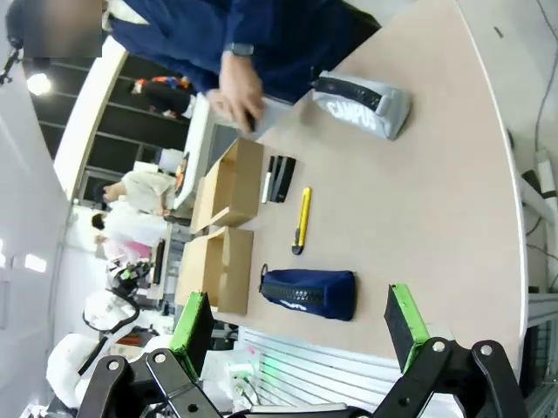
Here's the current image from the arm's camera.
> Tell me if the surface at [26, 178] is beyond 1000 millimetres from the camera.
yes
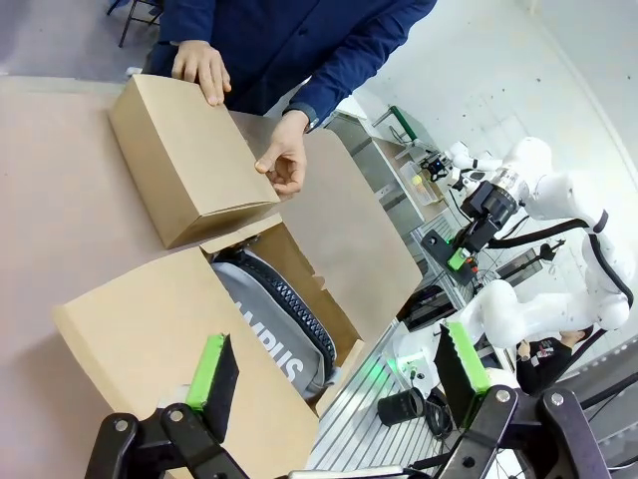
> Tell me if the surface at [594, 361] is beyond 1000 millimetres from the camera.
yes
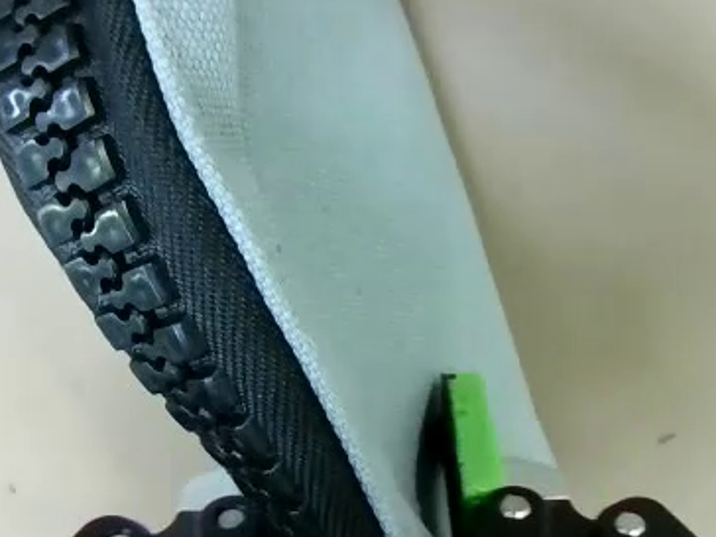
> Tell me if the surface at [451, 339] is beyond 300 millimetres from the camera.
no
